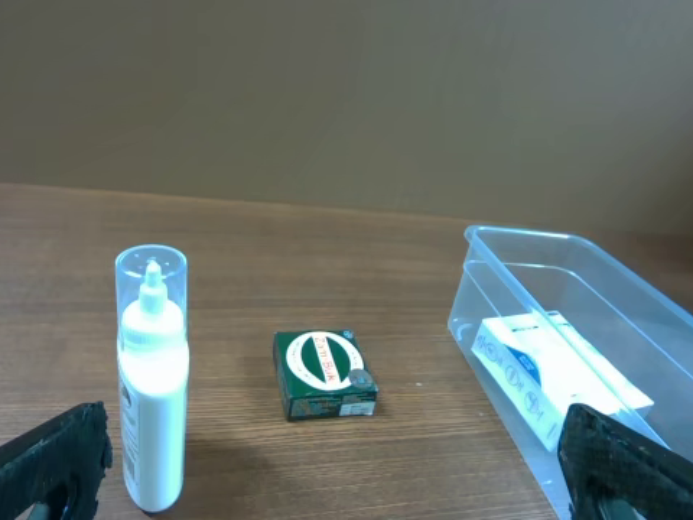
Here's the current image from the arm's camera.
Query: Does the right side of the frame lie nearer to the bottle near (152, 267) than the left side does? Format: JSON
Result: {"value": "no"}
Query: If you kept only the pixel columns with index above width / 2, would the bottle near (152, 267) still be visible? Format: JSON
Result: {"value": "no"}
